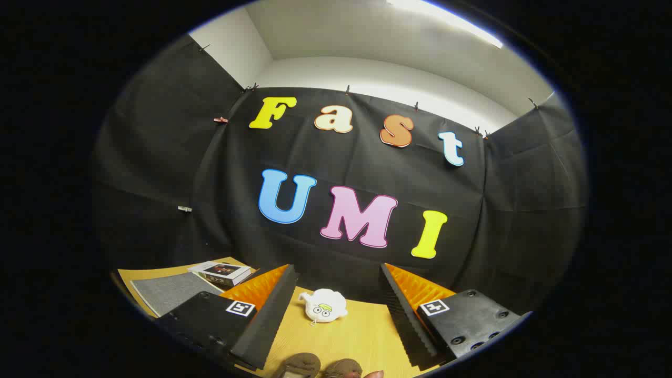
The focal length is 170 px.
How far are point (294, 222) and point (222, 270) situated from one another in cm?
48.9

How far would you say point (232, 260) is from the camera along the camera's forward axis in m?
0.836

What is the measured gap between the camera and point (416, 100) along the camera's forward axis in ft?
3.413

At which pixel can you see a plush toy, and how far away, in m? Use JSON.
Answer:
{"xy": [324, 305], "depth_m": 0.472}

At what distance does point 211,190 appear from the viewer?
38.66 inches

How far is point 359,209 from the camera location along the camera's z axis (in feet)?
2.938

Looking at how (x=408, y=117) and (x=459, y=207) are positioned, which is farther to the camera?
(x=408, y=117)

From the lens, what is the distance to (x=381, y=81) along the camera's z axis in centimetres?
110.6

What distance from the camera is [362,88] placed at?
109.7 centimetres

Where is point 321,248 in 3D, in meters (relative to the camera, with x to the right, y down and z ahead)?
(-0.077, 0.361, 0.863)

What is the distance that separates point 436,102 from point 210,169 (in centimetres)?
179.8

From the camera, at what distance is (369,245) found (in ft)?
2.775

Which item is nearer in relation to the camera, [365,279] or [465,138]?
[365,279]

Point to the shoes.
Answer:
(302, 362)

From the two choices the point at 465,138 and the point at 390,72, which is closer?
the point at 465,138

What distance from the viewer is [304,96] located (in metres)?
1.095

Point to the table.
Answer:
(357, 336)

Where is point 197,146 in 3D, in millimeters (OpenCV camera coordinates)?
(-1001, -363, 914)

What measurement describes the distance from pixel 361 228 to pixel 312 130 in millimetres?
730

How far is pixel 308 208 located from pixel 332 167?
0.976ft
